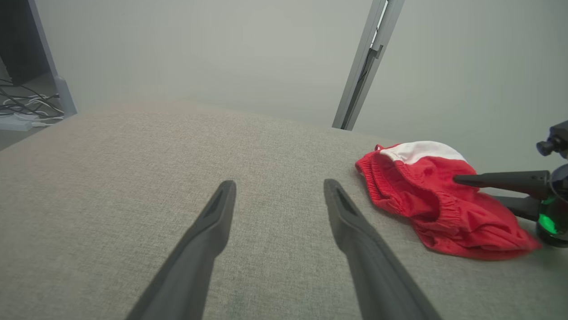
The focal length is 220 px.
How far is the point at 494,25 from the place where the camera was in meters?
0.547

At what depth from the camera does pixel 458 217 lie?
184 millimetres

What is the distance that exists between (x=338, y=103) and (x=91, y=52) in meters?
0.781

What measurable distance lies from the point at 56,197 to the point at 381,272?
264 mm

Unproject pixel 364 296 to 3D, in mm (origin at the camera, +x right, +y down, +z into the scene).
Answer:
(24, 41, 63)

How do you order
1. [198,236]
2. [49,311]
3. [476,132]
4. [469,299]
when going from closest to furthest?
[198,236]
[49,311]
[469,299]
[476,132]

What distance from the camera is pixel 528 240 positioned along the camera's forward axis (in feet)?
0.606

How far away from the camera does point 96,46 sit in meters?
0.660

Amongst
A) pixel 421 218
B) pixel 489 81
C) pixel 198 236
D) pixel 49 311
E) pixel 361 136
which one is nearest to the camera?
pixel 198 236

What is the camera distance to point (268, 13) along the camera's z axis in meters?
0.583

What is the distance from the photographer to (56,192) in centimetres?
19.2

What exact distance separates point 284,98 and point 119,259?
0.616 meters

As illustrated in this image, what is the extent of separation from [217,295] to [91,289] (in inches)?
3.28

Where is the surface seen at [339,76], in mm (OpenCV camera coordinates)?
(159, -240, 650)

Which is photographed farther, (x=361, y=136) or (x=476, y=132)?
(x=476, y=132)

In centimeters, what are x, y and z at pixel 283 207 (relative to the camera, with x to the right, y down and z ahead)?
(-0.1, 4.8, 21.6)

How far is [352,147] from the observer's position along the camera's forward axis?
0.360m

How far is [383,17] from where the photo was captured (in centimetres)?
57.2

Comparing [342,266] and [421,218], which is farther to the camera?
[421,218]

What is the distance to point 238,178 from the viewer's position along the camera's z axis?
0.239 metres

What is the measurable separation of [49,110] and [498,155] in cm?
182.4

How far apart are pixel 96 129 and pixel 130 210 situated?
176 millimetres
